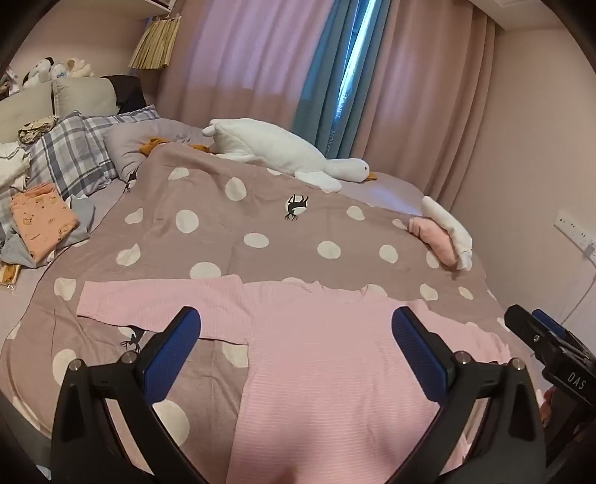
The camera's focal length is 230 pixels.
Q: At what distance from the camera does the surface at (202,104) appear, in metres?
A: 1.220 m
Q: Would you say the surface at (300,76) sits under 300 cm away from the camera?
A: yes
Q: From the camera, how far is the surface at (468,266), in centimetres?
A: 72.6 cm
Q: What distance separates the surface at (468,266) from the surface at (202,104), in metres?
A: 1.736 m
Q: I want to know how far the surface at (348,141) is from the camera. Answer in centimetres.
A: 130.8 cm
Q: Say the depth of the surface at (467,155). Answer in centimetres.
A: 125.5 cm
